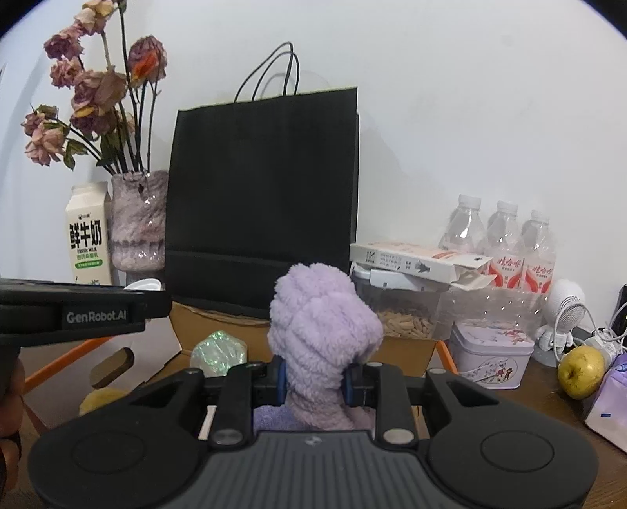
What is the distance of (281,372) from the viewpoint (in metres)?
0.100

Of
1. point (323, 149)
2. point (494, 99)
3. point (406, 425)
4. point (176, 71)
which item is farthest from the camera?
point (176, 71)

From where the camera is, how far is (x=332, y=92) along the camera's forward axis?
0.264 m

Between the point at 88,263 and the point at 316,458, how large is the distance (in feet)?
1.547

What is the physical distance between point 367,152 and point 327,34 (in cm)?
22.2

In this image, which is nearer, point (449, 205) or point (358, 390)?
point (358, 390)

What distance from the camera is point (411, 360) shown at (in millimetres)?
286

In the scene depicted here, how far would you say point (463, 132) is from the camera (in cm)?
34.7

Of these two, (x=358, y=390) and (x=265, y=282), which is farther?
(x=265, y=282)

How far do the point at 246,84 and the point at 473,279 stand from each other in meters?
0.440

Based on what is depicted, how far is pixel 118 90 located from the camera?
254 millimetres

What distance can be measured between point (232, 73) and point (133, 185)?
250 mm

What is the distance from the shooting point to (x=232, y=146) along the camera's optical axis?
0.315 metres

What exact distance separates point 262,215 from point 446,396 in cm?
29.4

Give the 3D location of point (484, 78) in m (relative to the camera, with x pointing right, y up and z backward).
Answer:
(0.263, 0.317, -0.309)

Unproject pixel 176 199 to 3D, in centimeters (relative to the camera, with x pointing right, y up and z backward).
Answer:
(-18.4, 11.1, -34.7)

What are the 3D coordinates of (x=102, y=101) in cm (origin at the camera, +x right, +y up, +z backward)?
(-27.1, 23.2, -24.3)

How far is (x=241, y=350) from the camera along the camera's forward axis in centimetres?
28.2

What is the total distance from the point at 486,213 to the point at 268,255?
319mm

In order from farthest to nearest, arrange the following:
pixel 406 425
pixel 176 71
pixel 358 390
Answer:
pixel 176 71 > pixel 358 390 > pixel 406 425

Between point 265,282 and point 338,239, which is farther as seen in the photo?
point 265,282

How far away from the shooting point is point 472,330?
32.0 cm

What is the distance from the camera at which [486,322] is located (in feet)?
1.120
